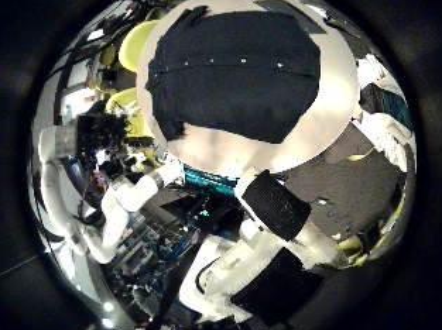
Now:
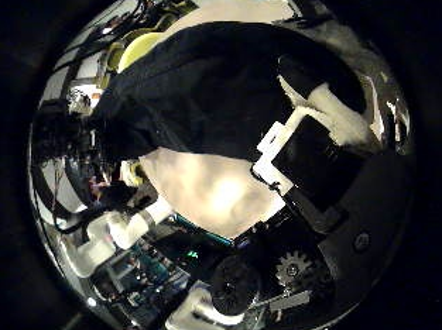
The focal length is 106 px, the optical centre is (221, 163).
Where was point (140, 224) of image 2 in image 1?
[150, 185]
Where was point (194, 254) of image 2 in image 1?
[204, 212]
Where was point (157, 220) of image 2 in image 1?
[166, 181]
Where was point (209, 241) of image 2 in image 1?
[219, 197]
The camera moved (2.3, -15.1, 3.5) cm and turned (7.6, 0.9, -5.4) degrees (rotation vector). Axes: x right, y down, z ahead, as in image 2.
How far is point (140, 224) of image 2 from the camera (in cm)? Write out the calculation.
Match in image 1: (150, 185)
Lens distortion: too large to triangulate
Depth by eye: about 34.0 cm
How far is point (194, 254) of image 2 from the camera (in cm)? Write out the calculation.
Match in image 1: (204, 212)
Lens distortion: too large to triangulate
Depth by eye: about 40.6 cm
